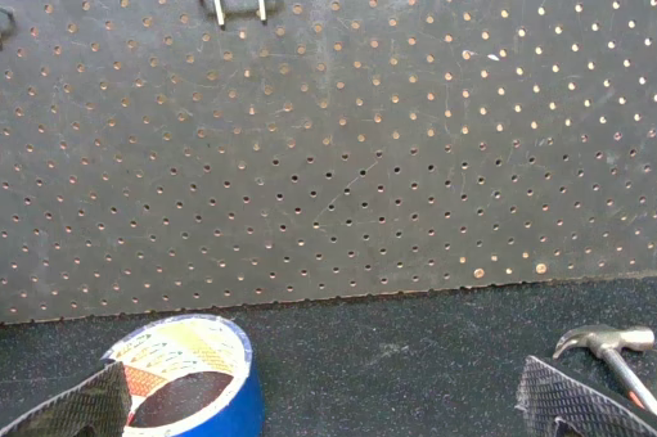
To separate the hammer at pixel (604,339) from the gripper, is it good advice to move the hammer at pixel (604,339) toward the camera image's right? Yes.
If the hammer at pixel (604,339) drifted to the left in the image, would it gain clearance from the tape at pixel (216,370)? No.
